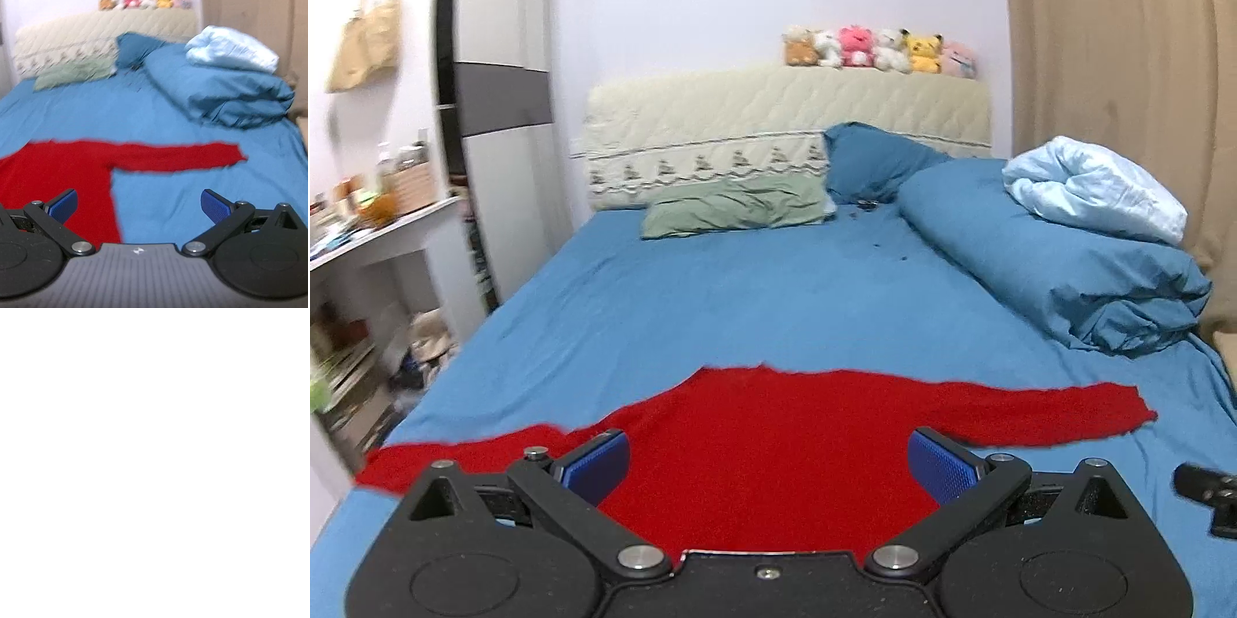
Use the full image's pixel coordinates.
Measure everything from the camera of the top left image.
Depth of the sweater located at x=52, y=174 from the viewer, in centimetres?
The distance between the lens and the sweater located at x=52, y=174 is 53.6 cm.
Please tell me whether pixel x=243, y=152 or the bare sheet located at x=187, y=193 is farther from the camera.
In terms of distance to the camera, between pixel x=243, y=152 and the bare sheet located at x=187, y=193 the larger belongs to pixel x=243, y=152.
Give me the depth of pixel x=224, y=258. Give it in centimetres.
The camera sees pixel x=224, y=258 at a depth of 5.3 cm.
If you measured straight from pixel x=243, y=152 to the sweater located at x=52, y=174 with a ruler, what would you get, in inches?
Between pixel x=243, y=152 and the sweater located at x=52, y=174, the distance is 23.7 in.
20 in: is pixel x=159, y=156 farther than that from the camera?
Yes.
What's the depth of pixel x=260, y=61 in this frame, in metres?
The distance between the lens and pixel x=260, y=61 is 0.620 m.
